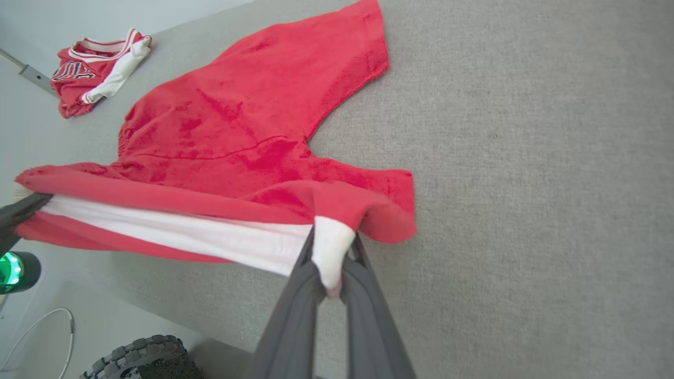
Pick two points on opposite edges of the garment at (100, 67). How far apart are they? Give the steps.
True span ≈ 18.0 cm
Edges: (55, 90), (150, 43)
Span in the image = √((150 - 55)² + (90 - 43)²) = 106 px
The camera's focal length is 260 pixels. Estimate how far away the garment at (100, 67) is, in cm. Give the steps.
Depth = focal length · true span / span in the image = 260 · 18.0 / 106 = 44.2 cm
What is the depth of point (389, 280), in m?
0.17
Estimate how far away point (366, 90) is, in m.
0.23
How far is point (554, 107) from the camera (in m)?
0.17
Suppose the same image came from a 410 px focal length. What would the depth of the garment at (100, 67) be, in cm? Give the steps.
Depth = focal length · true span / span in the image = 410 · 18.0 / 106 = 69.6 cm
